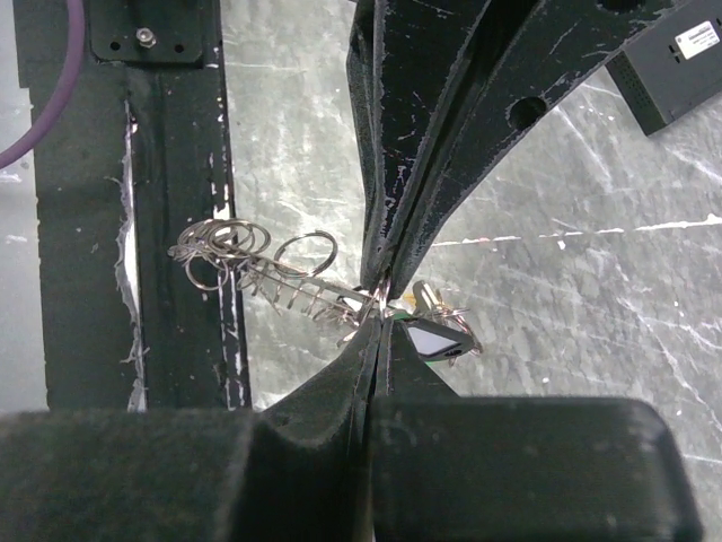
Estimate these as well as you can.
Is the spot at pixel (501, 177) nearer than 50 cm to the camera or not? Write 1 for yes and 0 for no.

1

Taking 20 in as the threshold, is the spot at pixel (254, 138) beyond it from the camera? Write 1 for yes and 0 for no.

0

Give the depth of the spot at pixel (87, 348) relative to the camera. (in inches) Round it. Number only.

13

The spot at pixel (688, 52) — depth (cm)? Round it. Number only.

41

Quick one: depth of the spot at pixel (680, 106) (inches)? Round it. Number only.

16

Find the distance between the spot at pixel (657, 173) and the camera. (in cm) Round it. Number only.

42

